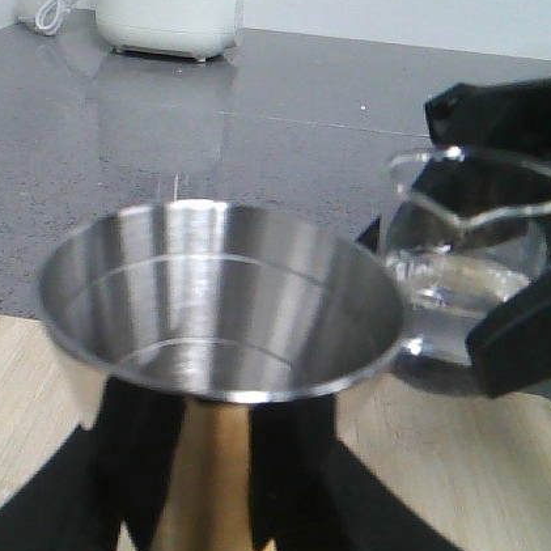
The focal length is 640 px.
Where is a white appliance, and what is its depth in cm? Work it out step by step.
Pixel: (186, 15)
Endpoints: (96, 17), (241, 17)
Size in pixels = 241 - 96 = 145 px
Actual size ≈ 20.5 cm
Depth = focal length · actual size / size in pixels = 640 · 20.5 / 145 = 90.5 cm
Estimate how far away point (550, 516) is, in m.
0.238
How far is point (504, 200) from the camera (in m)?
0.182
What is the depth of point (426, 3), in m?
1.153
